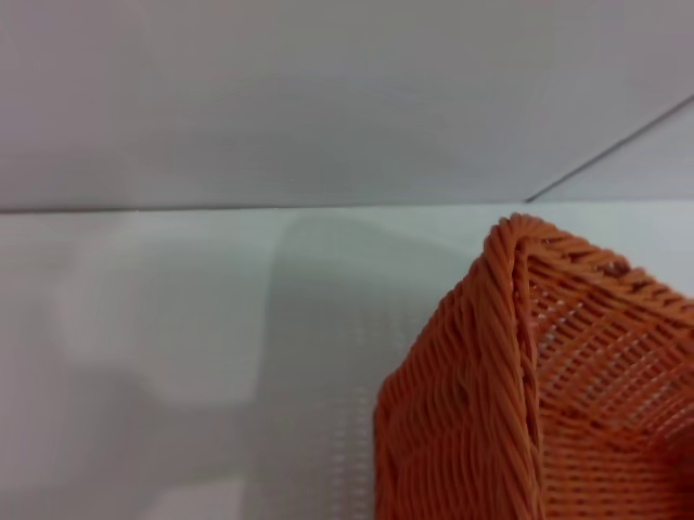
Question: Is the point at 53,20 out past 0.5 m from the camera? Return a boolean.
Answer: False

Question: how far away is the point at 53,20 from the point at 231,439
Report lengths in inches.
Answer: Roughly 7.1 in

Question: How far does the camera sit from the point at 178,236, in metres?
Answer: Roughly 0.318 m

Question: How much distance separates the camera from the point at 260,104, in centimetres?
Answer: Roughly 25.9 cm

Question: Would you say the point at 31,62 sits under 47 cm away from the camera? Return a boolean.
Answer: True

